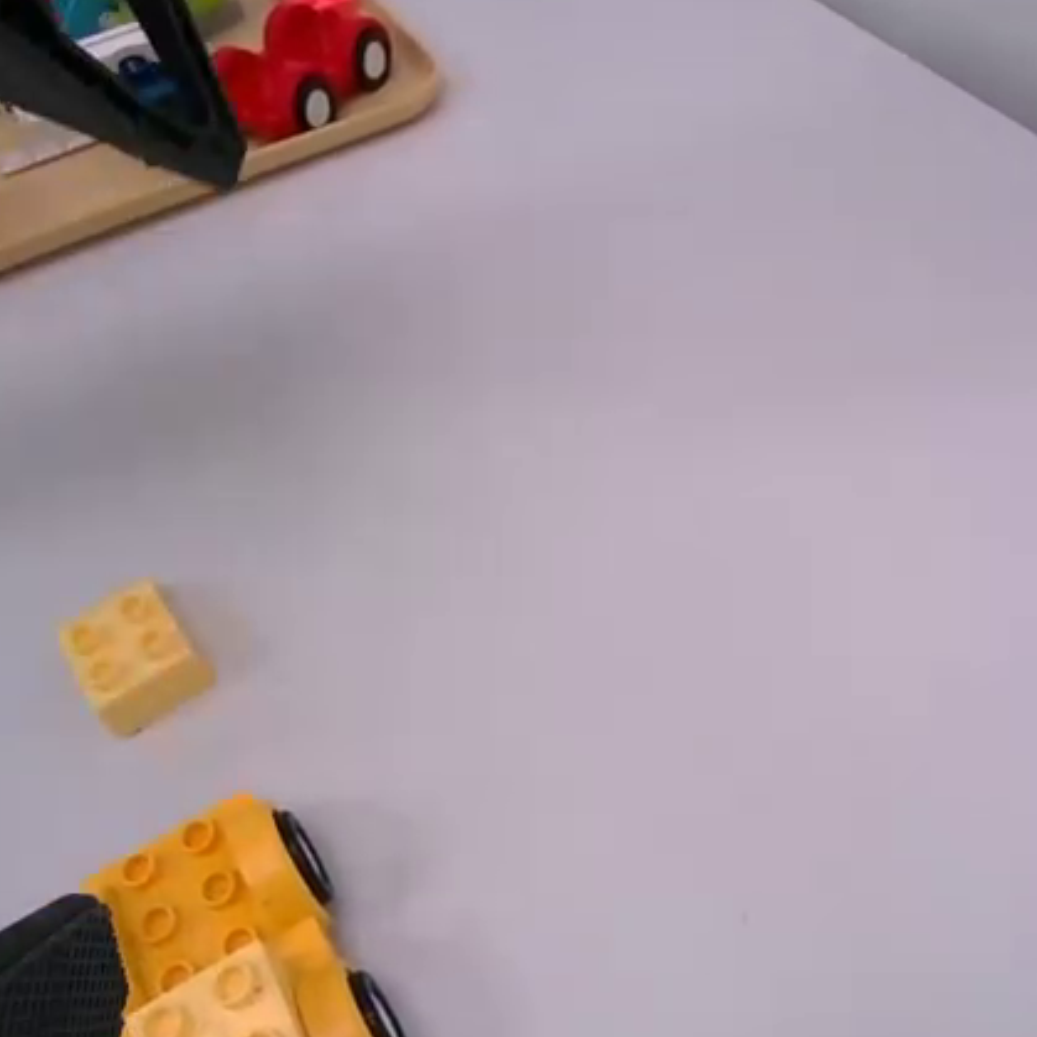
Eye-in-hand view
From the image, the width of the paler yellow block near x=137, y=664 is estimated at 3.1 cm.
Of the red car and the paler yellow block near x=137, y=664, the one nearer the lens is the paler yellow block.
